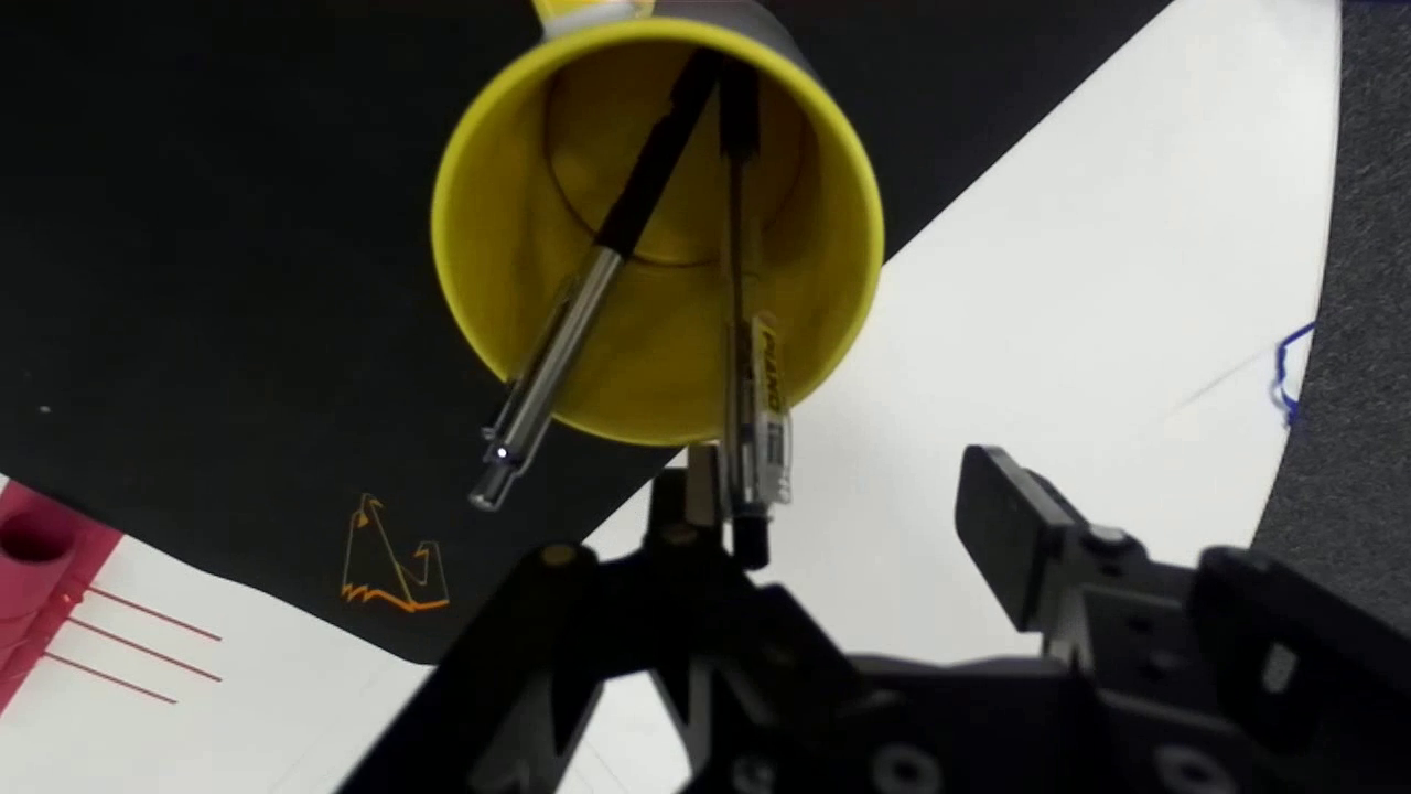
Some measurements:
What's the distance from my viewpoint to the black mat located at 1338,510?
1.34 metres.
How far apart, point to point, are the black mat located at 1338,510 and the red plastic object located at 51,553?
1.68 metres.
